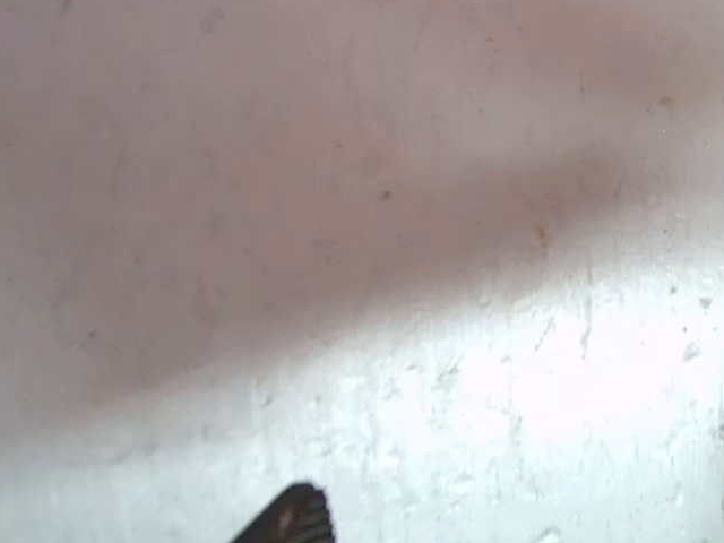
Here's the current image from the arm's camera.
Along the camera's viewing axis, the spot at [424, 332] is 5 inches out.
The distance from the camera to the spot at [235, 515] is 6 inches.
Between the spot at [378, 496] and the spot at [424, 332], the distance is 1 inch.
The estimated depth of the spot at [529, 43] from the camera is 5 inches.
The camera sees the spot at [377, 3] at a depth of 5 inches.
Measured from the camera, the spot at [100, 263] is 5 inches away.
